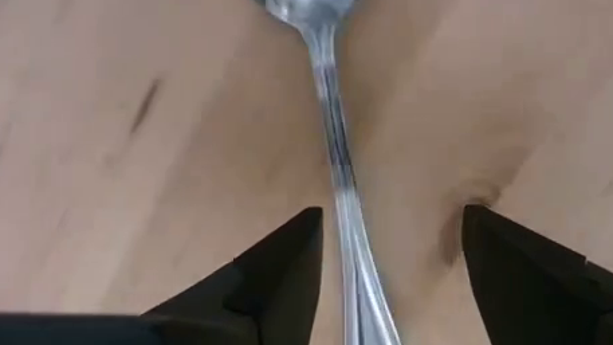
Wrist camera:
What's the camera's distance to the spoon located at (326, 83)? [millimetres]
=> 112 mm.
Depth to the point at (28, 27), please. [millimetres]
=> 113 mm.
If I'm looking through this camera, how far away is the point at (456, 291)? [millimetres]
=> 131 mm.
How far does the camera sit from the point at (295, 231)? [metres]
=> 0.089 m.
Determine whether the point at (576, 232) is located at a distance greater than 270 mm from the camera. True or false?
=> False.
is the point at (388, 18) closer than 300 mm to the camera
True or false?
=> True.
